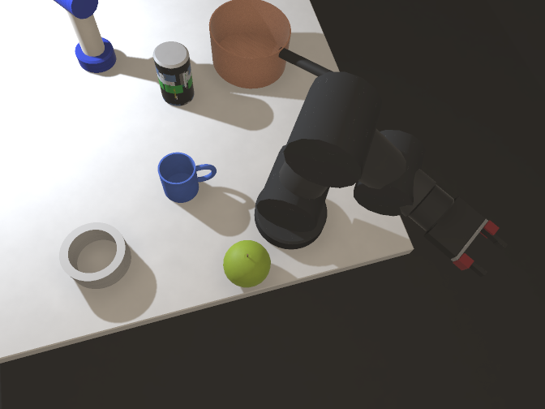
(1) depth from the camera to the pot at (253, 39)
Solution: 106.1 cm.
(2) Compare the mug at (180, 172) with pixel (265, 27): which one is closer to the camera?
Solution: The mug at (180, 172).
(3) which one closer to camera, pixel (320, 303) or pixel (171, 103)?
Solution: Pixel (171, 103).
